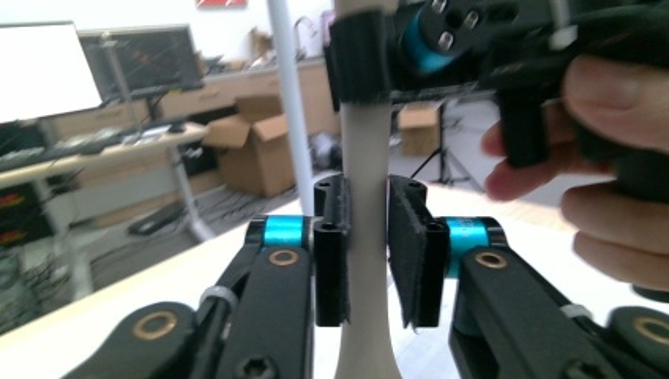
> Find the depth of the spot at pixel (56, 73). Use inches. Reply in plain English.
The spot at pixel (56, 73) is at a depth of 55.6 inches.
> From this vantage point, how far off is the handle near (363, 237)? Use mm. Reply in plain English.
The distance between the lens and the handle near (363, 237) is 95 millimetres.
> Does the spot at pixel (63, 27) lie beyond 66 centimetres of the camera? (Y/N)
Y
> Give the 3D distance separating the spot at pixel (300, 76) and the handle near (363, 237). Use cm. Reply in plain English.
The spot at pixel (300, 76) and the handle near (363, 237) sit about 322.9 centimetres from each other.
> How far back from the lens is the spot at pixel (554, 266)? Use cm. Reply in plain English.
From the viewpoint of this photo, the spot at pixel (554, 266) is 35.9 centimetres away.
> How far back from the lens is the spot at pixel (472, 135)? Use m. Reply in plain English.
The camera sees the spot at pixel (472, 135) at a depth of 3.256 metres.
